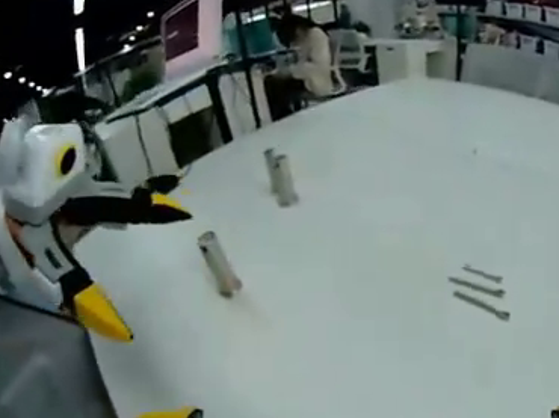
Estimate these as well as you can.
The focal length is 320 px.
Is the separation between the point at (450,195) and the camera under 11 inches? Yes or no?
no
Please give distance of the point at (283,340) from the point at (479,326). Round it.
6 inches
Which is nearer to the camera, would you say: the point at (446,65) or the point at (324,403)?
the point at (324,403)
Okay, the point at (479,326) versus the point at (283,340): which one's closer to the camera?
the point at (479,326)
